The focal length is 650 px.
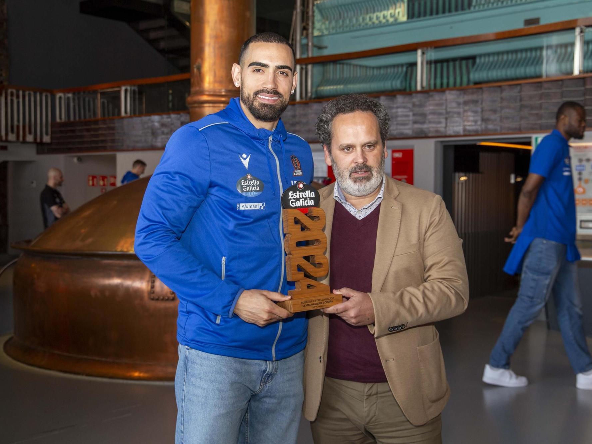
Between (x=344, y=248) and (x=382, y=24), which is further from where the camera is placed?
(x=382, y=24)

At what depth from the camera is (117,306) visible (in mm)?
4598

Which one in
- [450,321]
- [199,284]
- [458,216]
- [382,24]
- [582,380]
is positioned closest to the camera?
[199,284]

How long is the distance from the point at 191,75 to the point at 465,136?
13.4ft

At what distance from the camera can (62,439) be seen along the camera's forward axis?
11.5ft

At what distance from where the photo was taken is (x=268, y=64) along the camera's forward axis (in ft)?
6.10

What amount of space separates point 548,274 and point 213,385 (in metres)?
3.00

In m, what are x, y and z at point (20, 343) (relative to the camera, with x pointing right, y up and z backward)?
(-2.22, -0.98, -5.24)

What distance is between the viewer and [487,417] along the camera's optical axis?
3780mm

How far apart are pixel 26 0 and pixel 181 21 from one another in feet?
10.2

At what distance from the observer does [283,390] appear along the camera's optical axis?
6.37ft

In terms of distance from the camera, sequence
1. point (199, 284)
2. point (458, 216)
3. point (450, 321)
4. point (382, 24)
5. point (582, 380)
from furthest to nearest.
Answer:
1. point (382, 24)
2. point (458, 216)
3. point (450, 321)
4. point (582, 380)
5. point (199, 284)

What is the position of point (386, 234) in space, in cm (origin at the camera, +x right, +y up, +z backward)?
(26, -4, -185)

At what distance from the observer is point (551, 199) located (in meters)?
4.22

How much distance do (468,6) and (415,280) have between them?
340 inches

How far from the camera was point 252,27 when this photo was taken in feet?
14.4

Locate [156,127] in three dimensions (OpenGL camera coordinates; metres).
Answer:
(-2.29, 1.56, -10.68)

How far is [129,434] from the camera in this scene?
3572mm

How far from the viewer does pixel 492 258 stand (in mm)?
8640

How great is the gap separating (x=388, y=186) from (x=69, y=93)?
38.3ft

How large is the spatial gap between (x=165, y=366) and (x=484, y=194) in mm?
5325

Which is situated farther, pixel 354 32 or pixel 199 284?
pixel 354 32

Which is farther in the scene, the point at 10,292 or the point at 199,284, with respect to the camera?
the point at 10,292
